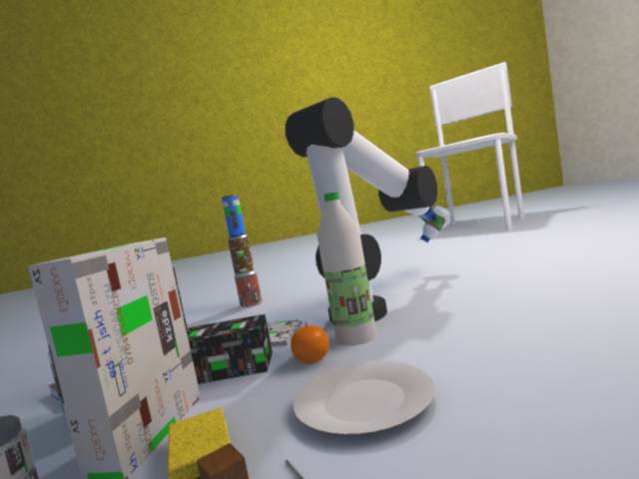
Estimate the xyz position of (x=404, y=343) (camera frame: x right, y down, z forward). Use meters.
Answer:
(0.165, 0.201, 0.770)

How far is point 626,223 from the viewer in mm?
1567

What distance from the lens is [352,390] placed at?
0.61 meters

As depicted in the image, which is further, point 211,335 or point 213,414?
point 211,335

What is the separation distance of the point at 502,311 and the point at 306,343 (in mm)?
431

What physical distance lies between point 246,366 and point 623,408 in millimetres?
572

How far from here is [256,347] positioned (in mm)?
749

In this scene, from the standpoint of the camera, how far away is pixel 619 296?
0.81 m

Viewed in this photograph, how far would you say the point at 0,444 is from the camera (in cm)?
46.2

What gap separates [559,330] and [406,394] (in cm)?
33.2

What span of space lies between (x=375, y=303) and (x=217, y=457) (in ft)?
1.87

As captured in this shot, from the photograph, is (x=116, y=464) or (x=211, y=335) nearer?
(x=116, y=464)

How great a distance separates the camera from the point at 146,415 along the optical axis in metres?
0.55

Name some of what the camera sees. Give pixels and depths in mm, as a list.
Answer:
- box (117, 351): 517 mm
- plate (363, 397): 587 mm
- can (248, 289): 1289 mm
- bottle (345, 274): 792 mm

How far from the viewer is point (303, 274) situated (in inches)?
67.21

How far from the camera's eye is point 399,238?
234.5 centimetres

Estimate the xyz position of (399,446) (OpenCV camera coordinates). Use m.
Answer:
(0.094, 0.243, 0.469)

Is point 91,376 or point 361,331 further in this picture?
point 361,331
